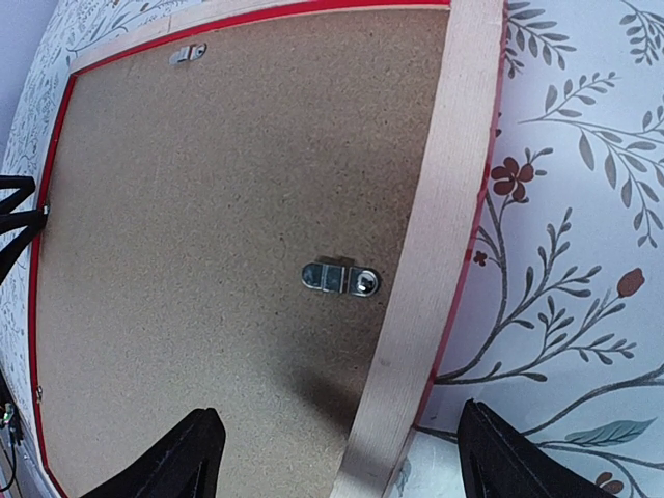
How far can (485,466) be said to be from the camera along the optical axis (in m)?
0.077

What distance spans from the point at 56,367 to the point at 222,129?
24.5cm

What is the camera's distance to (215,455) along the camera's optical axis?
0.307ft

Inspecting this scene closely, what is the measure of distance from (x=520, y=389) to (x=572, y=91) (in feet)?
0.301

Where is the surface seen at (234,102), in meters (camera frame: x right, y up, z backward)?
(-0.040, 0.059, -0.133)

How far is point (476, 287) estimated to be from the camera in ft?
0.319

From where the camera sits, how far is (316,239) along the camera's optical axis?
11.2 centimetres

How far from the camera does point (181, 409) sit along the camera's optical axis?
138 millimetres

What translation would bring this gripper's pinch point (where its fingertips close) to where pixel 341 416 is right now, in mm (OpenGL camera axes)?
(1, -2, -12)

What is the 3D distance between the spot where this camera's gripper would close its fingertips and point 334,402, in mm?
14

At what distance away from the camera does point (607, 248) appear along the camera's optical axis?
0.080 metres

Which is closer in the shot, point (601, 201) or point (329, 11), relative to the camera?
point (601, 201)

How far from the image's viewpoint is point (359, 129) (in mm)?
107

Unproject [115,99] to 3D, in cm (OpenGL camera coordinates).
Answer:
(-14.0, 9.5, -18.4)

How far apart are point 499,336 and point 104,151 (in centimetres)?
22.7

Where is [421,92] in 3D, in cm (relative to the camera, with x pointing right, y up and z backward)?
(2.7, 4.7, -9.8)

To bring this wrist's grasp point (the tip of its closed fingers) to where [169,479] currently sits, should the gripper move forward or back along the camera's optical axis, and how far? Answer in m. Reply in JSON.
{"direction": "back", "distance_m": 0.030}

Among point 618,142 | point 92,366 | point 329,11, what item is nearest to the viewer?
point 618,142

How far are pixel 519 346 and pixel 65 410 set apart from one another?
1.036 feet

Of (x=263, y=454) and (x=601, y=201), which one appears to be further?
(x=263, y=454)

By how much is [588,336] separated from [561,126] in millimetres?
62

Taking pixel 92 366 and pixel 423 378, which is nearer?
pixel 423 378

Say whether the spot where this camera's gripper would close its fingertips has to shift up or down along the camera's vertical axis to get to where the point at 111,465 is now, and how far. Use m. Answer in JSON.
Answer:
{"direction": "down", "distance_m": 0.094}

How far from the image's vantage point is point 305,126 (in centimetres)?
11.6

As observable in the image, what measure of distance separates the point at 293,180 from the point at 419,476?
0.361 ft

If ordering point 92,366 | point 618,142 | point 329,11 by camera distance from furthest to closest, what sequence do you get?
point 92,366 → point 329,11 → point 618,142

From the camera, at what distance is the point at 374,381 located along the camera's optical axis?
94 mm
